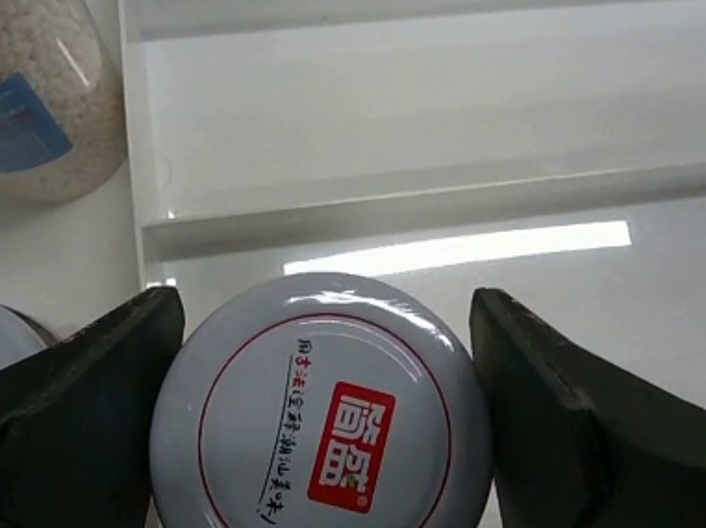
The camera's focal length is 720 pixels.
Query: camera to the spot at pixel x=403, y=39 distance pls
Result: That's 265 millimetres.
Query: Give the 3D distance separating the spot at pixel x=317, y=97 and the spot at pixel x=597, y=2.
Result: I'd say 118 millimetres.
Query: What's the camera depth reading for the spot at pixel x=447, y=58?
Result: Depth: 266 millimetres.
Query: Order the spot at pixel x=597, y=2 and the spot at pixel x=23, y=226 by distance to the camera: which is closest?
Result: I'd say the spot at pixel x=23, y=226.
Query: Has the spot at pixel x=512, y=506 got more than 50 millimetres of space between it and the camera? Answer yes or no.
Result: yes
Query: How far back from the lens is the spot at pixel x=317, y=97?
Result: The depth is 258 millimetres.
